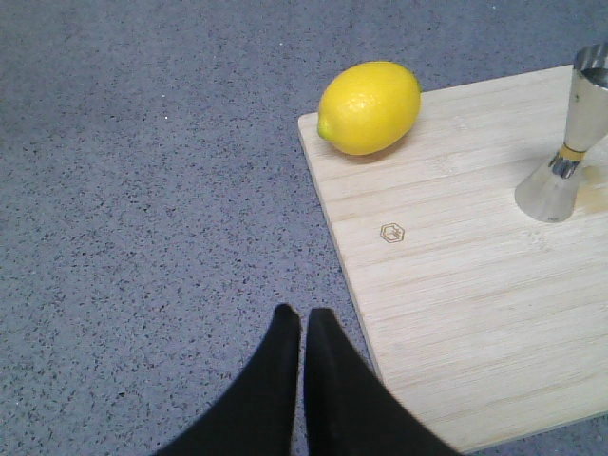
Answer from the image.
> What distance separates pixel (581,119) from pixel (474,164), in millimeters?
Looks like 108 mm.
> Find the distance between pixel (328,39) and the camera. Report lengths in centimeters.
Approximately 51 cm.
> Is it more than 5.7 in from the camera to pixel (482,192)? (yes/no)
yes
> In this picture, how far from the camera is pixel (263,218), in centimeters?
Maybe 37 cm.
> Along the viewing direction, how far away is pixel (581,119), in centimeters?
Roughly 27 cm.
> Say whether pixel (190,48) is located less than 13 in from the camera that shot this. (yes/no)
no
